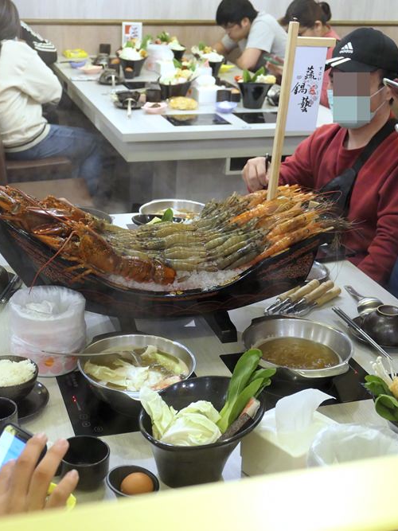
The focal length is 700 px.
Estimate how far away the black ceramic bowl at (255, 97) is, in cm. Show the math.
Opposite edges: (238, 84), (272, 84)
True size parallel to the image plane ~ 19.9 cm
Apparent size = 272 - 238 = 34 px
Depth = focal length * true size / apparent size = 700 * 19.9 / 34 = 409.7 cm
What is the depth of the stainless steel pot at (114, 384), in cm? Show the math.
Opposite edges: (100, 399), (179, 343)
True size parallel to the image plane ~ 22.6 cm
Apparent size = sqrt((179 - 100)**2 + (399 - 343)**2) = 97 px
Depth = focal length * true size / apparent size = 700 * 22.6 / 97 = 163.1 cm
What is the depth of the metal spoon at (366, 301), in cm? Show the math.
Opposite edges: (348, 285), (364, 314)
True size parallel to the image plane ~ 9.2 cm
Apparent size = sqrt((364 - 348)**2 + (314 - 285)**2) = 33 px
Depth = focal length * true size / apparent size = 700 * 9.2 / 33 = 195.2 cm
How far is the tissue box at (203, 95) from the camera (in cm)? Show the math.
Opposite edges: (191, 95), (216, 95)
True size parallel to the image plane ~ 15.2 cm
Apparent size = 216 - 191 = 25 px
Depth = focal length * true size / apparent size = 700 * 15.2 / 25 = 425.6 cm
